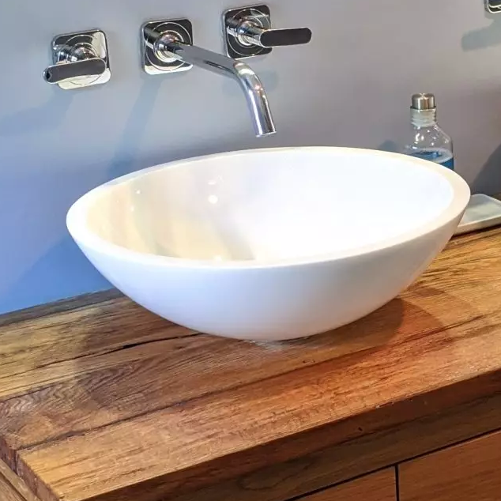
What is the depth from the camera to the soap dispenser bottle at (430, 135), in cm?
192.6
